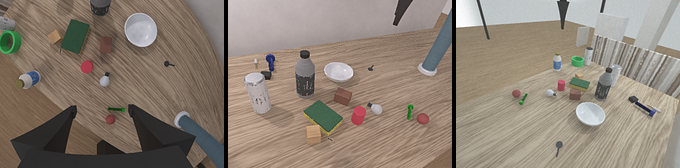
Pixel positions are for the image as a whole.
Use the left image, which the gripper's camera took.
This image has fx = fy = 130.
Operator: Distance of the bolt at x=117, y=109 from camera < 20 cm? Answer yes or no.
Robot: No.
